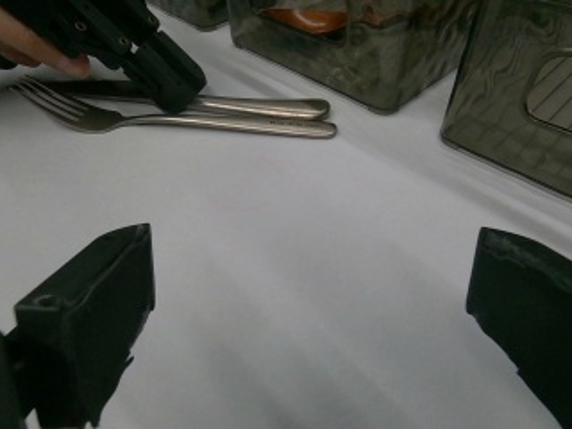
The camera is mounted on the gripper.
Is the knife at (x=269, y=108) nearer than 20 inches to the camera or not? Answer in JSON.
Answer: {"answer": true}
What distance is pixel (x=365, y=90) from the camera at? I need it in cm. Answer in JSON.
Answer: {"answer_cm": 22.7}
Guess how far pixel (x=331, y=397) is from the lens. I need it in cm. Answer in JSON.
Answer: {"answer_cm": 12.6}
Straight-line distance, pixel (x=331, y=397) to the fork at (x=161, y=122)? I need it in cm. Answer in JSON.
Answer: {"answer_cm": 18.0}
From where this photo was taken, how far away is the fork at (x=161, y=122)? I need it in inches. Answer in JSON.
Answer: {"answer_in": 9.1}
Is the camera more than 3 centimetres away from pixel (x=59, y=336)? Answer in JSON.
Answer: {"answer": true}
